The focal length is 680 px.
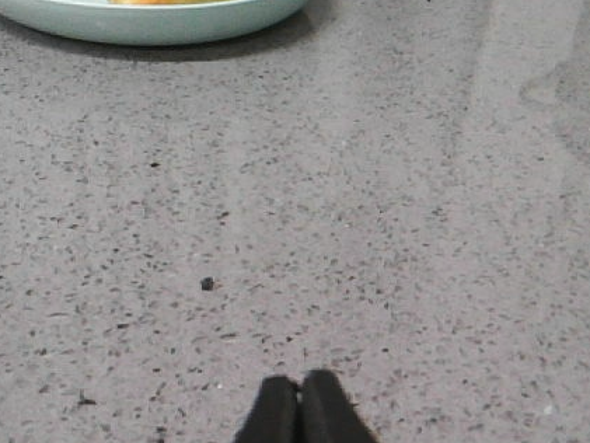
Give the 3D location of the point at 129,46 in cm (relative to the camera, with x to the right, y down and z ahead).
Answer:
(-8.0, -8.4, 33.5)

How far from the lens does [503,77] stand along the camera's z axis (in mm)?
337

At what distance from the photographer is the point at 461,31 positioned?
1.259 ft

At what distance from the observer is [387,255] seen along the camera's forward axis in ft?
0.712

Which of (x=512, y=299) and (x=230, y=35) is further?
(x=230, y=35)

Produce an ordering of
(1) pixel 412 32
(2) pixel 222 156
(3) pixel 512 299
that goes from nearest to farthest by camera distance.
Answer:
(3) pixel 512 299 < (2) pixel 222 156 < (1) pixel 412 32

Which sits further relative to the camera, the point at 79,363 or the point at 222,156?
the point at 222,156

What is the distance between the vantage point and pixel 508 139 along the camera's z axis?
0.933ft

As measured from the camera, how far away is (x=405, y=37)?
372 mm

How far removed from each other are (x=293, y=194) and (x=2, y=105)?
0.421 feet

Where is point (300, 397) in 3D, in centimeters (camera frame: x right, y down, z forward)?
(0.1, 2.7, 10.3)

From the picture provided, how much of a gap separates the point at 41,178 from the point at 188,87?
8.9 cm

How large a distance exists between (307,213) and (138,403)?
9.2 centimetres

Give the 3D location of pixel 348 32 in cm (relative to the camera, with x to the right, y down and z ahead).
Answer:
(2.9, -10.1, 37.2)

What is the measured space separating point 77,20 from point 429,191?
0.175m

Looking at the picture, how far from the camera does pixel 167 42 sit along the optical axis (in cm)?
32.5

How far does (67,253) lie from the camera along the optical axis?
208 mm

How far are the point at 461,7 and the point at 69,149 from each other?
0.871 feet

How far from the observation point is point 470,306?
0.200 meters

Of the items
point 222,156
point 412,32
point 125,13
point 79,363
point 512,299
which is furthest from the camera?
point 412,32

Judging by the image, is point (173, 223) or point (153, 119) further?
point (153, 119)

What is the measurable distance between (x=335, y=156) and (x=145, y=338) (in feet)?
0.376

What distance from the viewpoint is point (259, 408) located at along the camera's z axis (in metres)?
0.099
